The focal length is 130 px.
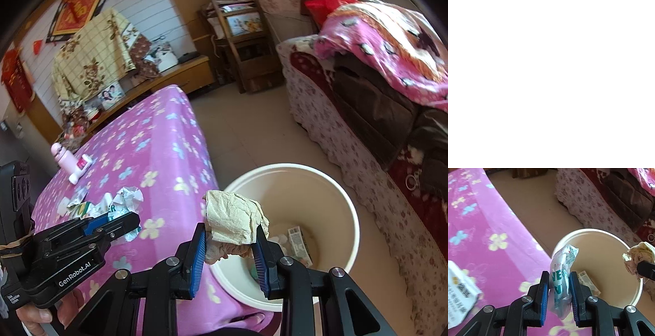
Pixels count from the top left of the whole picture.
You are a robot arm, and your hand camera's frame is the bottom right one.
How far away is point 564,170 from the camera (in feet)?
2.343

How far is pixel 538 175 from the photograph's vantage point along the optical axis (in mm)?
1276

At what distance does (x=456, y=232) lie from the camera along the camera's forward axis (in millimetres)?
213

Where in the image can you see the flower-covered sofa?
[585, 203]

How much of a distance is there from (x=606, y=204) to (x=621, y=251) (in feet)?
1.042

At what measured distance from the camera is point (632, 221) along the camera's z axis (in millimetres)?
455

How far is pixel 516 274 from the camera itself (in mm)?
184

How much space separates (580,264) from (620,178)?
0.417 meters

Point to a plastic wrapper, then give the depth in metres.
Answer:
[563,275], 0.101 metres

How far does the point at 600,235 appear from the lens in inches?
14.54

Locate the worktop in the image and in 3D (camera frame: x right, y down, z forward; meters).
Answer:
(482, 226), at (-0.140, -0.050, 0.228)

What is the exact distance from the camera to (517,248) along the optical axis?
209mm

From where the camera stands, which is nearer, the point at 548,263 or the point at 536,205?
the point at 548,263

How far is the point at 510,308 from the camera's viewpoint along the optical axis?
0.071 meters

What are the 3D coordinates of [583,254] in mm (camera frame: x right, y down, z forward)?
(115, 9, 443)

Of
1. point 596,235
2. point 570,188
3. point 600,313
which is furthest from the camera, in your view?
point 570,188

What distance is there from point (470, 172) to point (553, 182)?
0.985 m

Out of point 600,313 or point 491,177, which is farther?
point 491,177

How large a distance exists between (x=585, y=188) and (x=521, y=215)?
0.486 m

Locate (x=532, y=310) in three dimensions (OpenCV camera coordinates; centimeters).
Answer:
(-1.3, 3.8, 7.5)
